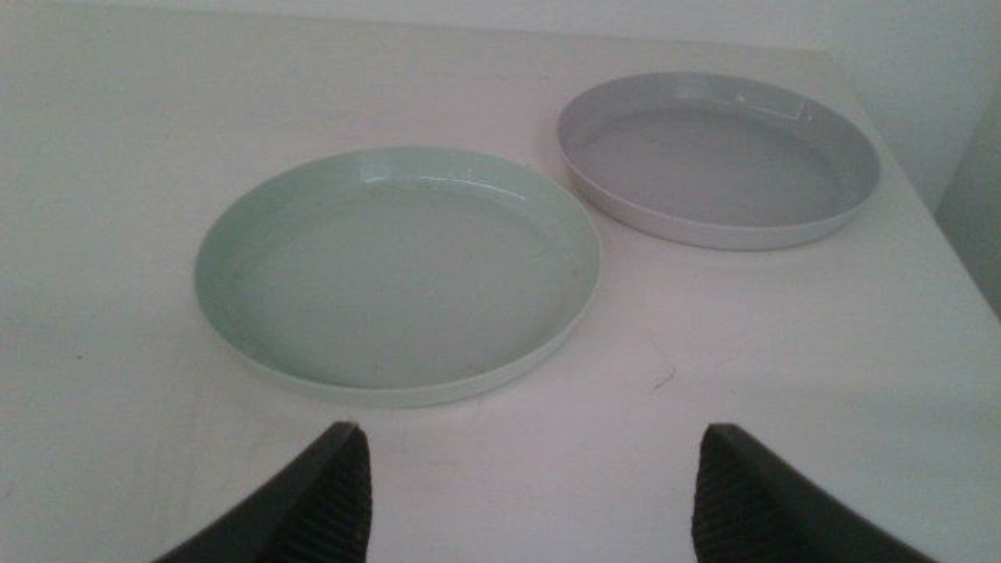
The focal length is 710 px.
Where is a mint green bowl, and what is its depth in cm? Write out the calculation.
Position in the image: (398, 271)
Endpoints: (196, 276), (598, 276)
Span in the image = 598 − 196 = 402 px
Physical span ≈ 18.5 cm
Distance = focal length × physical span ÷ span in the image = 710 × 18.5 ÷ 402 = 32.7 cm
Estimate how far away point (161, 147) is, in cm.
43.2
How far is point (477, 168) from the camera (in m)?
0.413
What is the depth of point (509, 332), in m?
0.320
